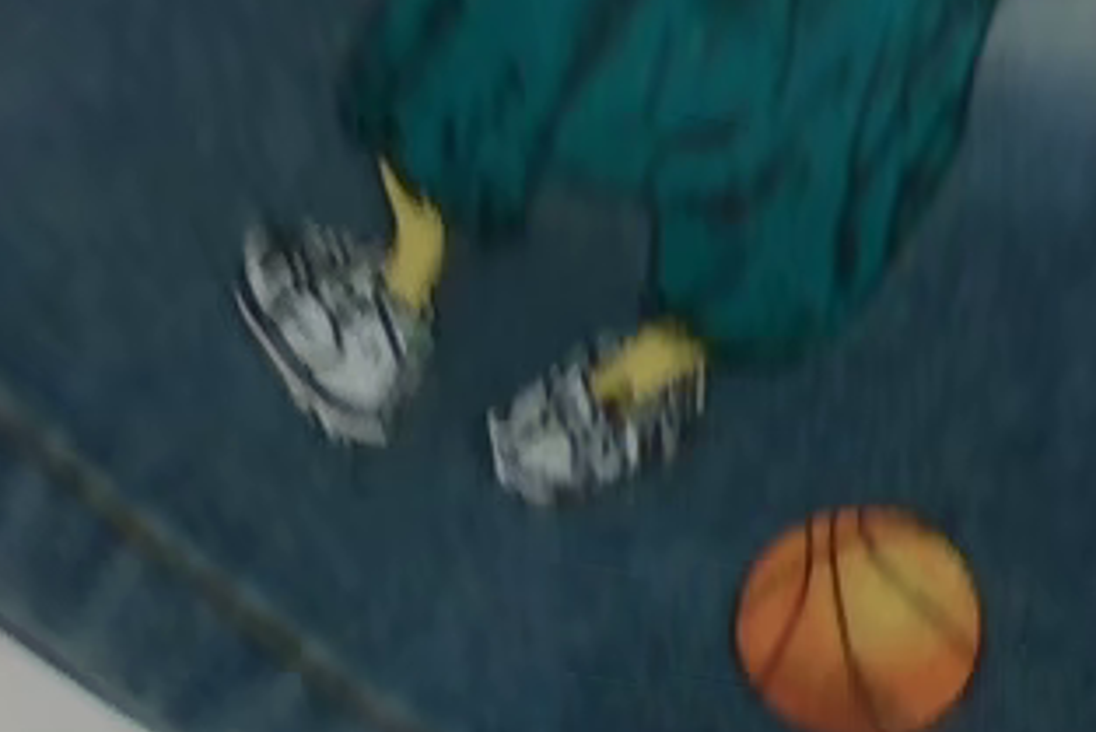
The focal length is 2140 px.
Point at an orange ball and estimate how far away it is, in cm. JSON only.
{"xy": [856, 628], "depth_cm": 24.6}
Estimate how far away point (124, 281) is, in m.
0.236
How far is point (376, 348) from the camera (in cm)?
23.8
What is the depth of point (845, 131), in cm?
23.8
